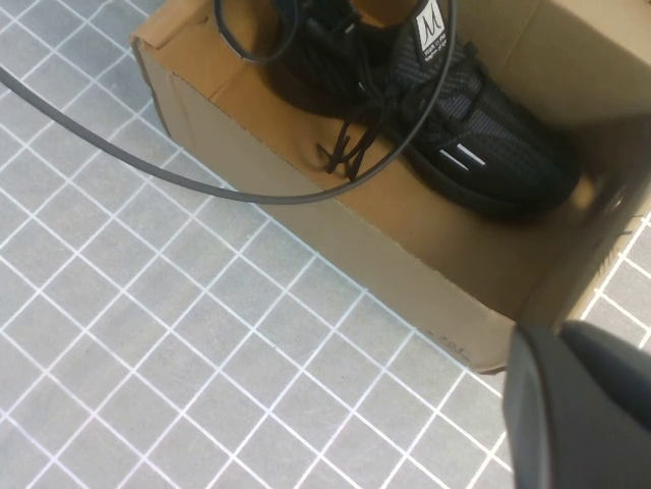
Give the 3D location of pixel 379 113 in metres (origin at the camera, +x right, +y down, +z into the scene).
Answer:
(0.050, -0.109, 0.483)

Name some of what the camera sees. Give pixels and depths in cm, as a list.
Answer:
- black sneaker [478, 133]: 45.3 cm
- box [328, 230]: 42.2 cm

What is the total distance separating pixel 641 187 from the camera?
0.416 meters

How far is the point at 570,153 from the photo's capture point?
1.571 feet

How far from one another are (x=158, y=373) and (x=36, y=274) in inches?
4.81

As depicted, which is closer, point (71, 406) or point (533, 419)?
point (533, 419)

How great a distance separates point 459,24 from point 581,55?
100 mm

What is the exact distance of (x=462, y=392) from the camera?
0.457m

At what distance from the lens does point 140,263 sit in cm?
47.6

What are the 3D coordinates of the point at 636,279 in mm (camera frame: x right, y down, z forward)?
(254, 22, 492)

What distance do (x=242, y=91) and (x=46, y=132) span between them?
0.164m

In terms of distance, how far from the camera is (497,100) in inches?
17.88

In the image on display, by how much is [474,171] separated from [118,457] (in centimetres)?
33.2

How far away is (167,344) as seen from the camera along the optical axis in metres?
0.457

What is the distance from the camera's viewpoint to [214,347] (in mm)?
458

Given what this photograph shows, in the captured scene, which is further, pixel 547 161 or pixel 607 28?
pixel 547 161

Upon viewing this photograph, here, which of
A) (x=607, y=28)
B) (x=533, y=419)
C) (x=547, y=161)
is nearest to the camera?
(x=533, y=419)

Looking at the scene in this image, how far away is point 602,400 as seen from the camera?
0.289ft
